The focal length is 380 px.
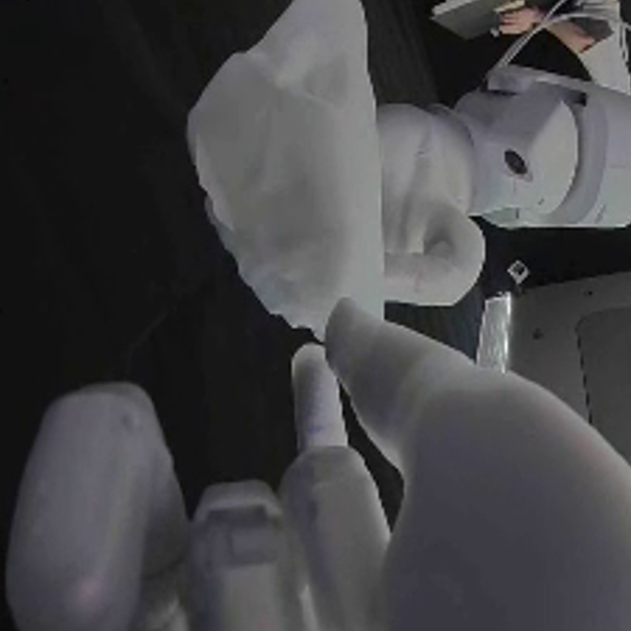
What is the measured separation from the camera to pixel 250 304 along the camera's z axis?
0.89 meters

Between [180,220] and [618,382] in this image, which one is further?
[618,382]

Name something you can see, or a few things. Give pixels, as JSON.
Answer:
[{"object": "mask", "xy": [298, 155]}]

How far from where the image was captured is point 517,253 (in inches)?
108.70

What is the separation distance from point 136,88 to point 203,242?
0.29 m

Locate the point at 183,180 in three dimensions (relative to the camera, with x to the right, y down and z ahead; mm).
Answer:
(-270, -225, 770)

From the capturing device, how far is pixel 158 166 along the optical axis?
0.72m

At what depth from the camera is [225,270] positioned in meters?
0.84

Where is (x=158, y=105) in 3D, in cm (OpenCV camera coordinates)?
(-32.2, -34.6, 73.1)

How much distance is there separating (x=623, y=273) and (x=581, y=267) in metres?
0.33

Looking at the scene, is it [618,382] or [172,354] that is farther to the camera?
[618,382]

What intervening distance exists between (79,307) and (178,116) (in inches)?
14.79

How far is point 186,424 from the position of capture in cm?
69.7

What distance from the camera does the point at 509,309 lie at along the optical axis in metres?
2.75

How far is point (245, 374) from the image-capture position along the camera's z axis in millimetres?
841

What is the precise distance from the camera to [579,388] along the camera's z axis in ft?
5.76

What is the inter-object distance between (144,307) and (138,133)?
10.44 inches
